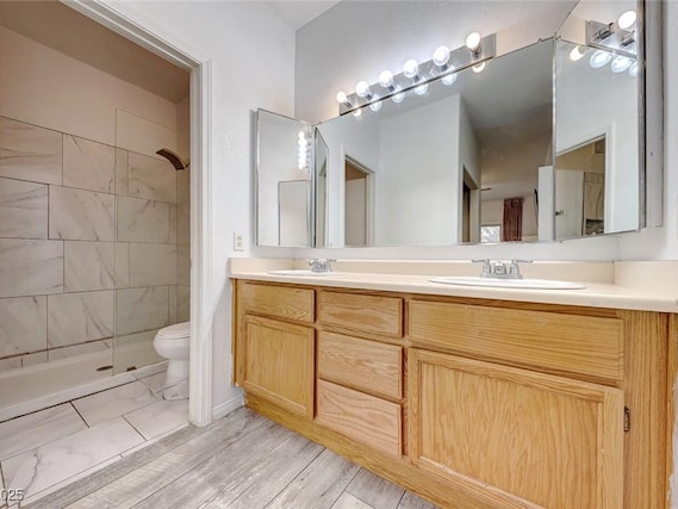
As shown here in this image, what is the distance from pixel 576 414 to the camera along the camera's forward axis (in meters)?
0.76

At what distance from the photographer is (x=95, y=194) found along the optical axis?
2372mm

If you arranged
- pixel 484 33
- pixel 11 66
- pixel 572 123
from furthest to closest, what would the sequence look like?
1. pixel 11 66
2. pixel 484 33
3. pixel 572 123

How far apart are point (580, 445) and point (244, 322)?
1448 millimetres

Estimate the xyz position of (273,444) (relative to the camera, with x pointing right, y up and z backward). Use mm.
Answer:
(-314, -907, -1392)

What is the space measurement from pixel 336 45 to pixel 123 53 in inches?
62.1

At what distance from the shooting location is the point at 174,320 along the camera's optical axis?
2.85m

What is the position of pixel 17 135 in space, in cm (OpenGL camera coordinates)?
(-221, 82, -199)

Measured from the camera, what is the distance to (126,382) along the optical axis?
208 centimetres

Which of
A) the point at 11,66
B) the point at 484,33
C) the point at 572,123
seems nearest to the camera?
the point at 572,123

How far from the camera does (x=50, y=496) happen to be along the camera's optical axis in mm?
1061

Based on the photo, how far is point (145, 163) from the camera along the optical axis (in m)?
2.67

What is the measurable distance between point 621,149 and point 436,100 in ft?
2.75

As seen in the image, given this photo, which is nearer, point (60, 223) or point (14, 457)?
point (14, 457)

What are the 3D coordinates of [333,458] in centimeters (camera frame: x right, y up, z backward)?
(-3, -91, -130)

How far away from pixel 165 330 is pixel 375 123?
6.39 feet

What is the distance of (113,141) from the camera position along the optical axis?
2.45 meters

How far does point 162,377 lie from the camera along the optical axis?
2.18 metres

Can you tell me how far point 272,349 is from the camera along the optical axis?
1.49 metres

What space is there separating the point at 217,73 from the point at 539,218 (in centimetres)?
179

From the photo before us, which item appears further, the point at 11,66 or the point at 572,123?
the point at 11,66

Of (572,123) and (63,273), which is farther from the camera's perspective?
(63,273)

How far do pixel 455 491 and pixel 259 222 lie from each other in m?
1.61
